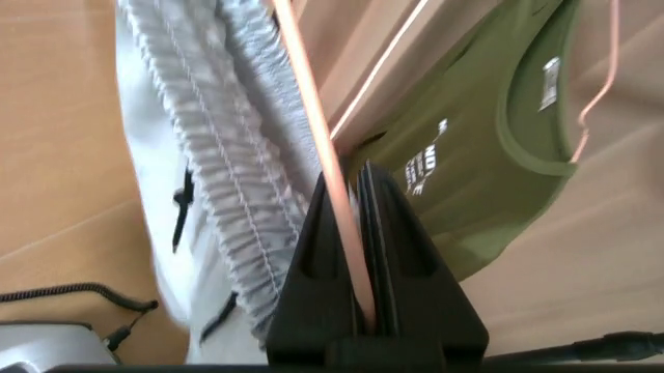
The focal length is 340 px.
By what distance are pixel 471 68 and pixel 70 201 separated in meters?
1.10

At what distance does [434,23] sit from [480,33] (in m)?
0.10

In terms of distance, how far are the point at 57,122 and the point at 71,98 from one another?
0.10 metres

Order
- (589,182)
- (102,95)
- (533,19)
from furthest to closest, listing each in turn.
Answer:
(102,95) → (589,182) → (533,19)

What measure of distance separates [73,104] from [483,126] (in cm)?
128.1

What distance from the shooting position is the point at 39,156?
1.00m

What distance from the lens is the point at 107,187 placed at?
102.9 centimetres

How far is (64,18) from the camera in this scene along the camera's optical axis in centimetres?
123.0

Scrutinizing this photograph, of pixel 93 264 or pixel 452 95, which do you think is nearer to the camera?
pixel 452 95

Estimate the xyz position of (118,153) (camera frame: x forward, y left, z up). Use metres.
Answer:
(1.091, 0.691, 0.108)

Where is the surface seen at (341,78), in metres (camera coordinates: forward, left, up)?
(0.750, -0.028, 0.243)

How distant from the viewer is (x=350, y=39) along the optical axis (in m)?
0.68

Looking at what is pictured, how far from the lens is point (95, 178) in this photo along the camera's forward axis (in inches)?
40.47

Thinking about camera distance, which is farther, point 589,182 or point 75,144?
point 75,144

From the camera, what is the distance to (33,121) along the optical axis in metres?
1.04

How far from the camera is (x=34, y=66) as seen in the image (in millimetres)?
1116

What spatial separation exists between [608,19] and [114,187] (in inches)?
48.08

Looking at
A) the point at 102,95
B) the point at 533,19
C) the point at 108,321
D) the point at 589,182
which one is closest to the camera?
the point at 533,19

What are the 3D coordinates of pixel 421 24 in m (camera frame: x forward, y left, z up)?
(0.583, -0.162, 0.284)

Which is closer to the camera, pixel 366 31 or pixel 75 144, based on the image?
pixel 366 31

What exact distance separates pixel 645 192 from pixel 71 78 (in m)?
1.58

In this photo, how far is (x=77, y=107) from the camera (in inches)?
43.70

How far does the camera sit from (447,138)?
0.45 meters
